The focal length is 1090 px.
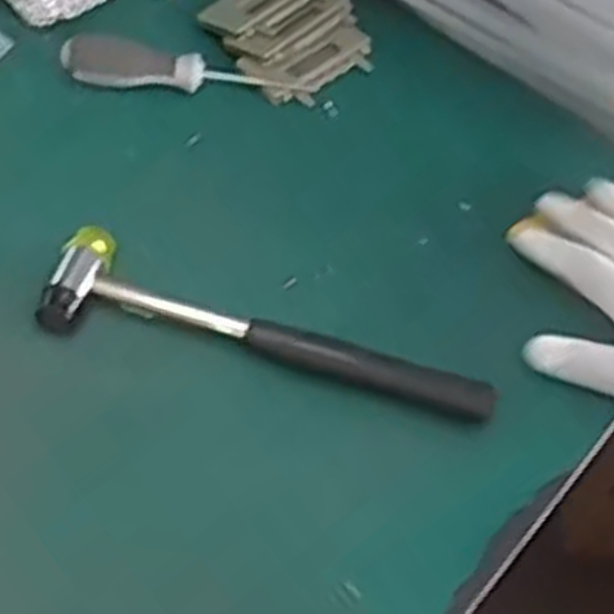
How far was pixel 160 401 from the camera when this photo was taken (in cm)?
57.4

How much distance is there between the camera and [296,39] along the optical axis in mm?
701

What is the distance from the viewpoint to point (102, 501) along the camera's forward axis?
1.835ft

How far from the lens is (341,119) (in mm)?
691

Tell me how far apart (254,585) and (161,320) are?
0.148 meters

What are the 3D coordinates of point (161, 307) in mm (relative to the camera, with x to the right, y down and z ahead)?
(-79, 0, 584)

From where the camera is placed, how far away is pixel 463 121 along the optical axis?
2.307 ft

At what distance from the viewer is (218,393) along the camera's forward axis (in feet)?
1.882

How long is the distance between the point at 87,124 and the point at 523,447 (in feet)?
1.062

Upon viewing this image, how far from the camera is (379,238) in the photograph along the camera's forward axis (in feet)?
2.146

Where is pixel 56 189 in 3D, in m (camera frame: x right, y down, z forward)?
(-0.148, -0.069, 0.635)

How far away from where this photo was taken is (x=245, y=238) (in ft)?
2.108

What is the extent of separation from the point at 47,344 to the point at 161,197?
0.120 m

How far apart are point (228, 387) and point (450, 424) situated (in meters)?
0.117

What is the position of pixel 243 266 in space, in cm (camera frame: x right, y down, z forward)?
(-3.8, -2.3, 63.3)

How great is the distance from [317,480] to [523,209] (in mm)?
216

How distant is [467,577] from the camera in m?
0.530

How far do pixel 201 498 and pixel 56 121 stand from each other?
0.257 m
